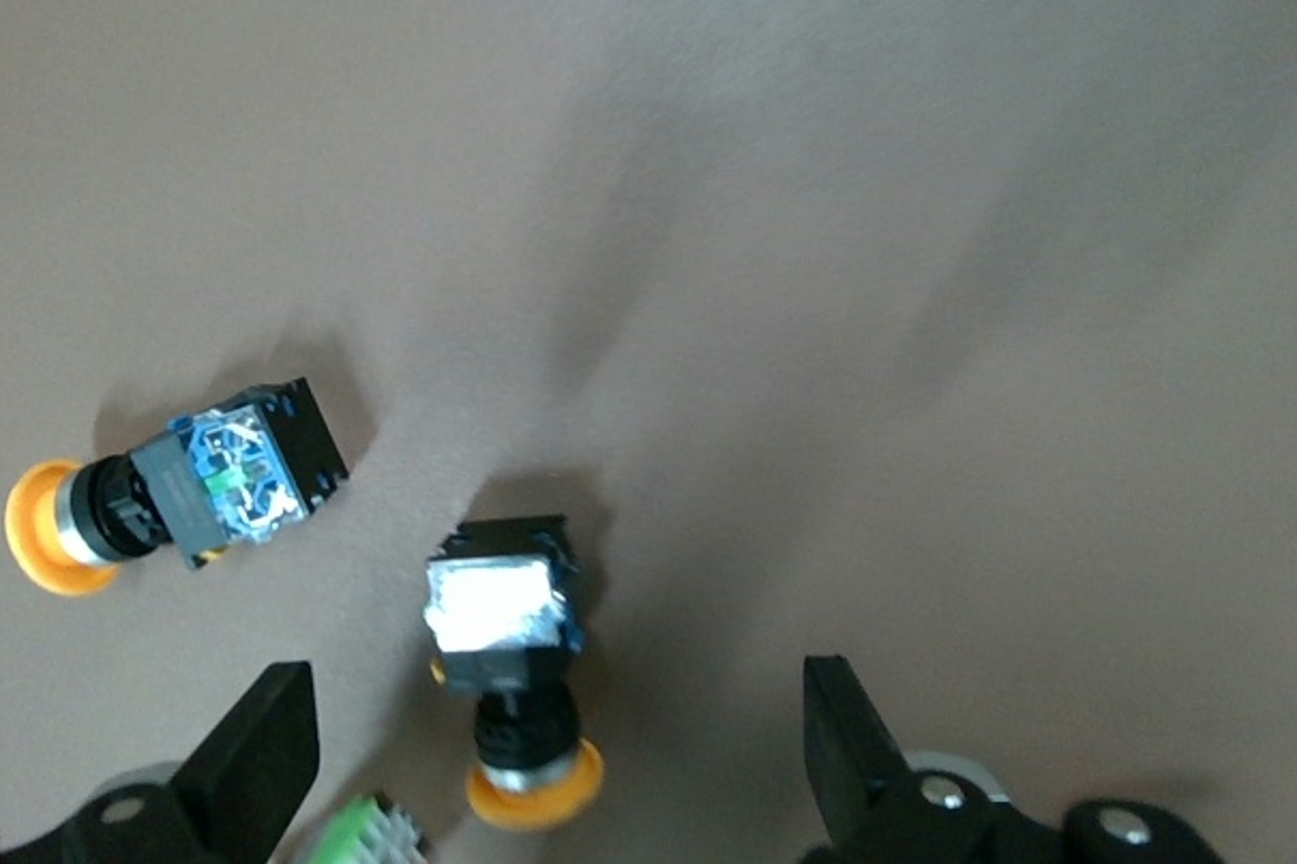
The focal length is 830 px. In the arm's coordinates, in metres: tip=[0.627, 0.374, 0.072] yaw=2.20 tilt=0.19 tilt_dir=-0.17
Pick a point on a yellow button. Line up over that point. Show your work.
Yellow button: pixel (509, 678)
Where the gripper would land: (610, 520)
Error right in the image ≈ -0.023 m
Error up in the image ≈ -0.032 m
Image right, in the arm's axes = (cos(yaw), sin(yaw)) = (cos(2.20), sin(2.20)) = (-0.589, 0.808)
Image up, in the arm's axes = (-sin(yaw), cos(yaw)) = (-0.808, -0.589)
Move = error right × image right + error up × image up = -0.023 × (-0.589, 0.808) + (-0.032) × (-0.808, -0.589) = (0.039, 0.000) m
New position = tip + move = (0.627, 0.374) + (0.039, 0.000) = (0.666, 0.374) m
Distance to move = √(0.039² + 0.000²) = 0.039 m
Lined up already (within 0.02 m)? 0.039 ≥ 0.02, so no
